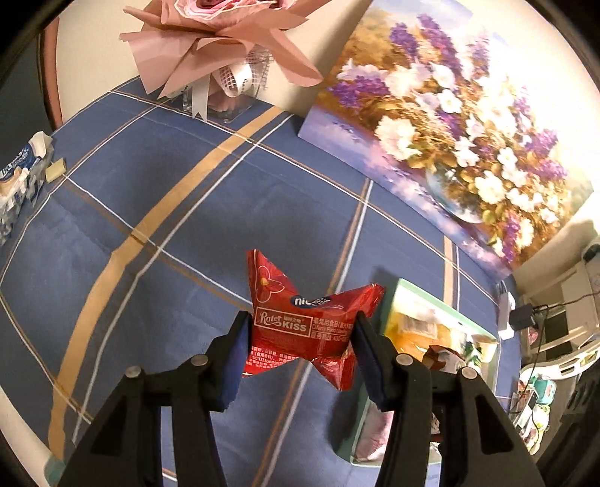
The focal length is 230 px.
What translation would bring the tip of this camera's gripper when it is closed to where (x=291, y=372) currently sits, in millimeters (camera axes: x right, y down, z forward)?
(-7, 82, 81)

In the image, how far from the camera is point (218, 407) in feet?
0.197

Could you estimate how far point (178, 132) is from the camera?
0.297m

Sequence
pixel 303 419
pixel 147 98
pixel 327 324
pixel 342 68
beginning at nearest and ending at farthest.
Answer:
pixel 327 324, pixel 303 419, pixel 342 68, pixel 147 98

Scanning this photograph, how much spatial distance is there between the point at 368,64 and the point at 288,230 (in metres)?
0.290

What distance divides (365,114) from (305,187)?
163mm

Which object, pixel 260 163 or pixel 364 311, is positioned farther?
pixel 260 163

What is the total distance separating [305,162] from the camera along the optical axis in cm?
35.1

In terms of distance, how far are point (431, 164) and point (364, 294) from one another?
336 millimetres

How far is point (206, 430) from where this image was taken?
0.145 feet

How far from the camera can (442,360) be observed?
131 millimetres

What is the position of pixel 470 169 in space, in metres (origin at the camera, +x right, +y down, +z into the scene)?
(0.299, -0.153, 0.300)

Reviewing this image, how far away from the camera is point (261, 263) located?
11.8 centimetres

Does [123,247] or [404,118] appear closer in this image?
[123,247]

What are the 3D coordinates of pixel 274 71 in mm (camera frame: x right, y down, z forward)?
(-48, -369, 347)

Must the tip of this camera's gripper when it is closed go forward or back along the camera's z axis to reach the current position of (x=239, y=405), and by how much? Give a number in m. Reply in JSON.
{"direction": "forward", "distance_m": 0.050}

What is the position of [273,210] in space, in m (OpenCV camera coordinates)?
(-0.032, -0.060, 0.289)

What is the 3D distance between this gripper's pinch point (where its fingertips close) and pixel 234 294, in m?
0.117

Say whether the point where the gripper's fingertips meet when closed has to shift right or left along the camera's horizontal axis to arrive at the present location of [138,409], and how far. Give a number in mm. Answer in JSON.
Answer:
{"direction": "left", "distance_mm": 48}

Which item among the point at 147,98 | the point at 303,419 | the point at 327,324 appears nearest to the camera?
the point at 327,324

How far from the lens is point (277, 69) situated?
0.344m

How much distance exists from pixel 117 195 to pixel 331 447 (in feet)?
1.288

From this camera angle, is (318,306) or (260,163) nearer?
(318,306)

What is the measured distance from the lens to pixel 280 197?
11.87 inches

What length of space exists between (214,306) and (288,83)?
43.0 cm

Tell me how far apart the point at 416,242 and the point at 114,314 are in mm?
437

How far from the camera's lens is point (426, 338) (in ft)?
0.683
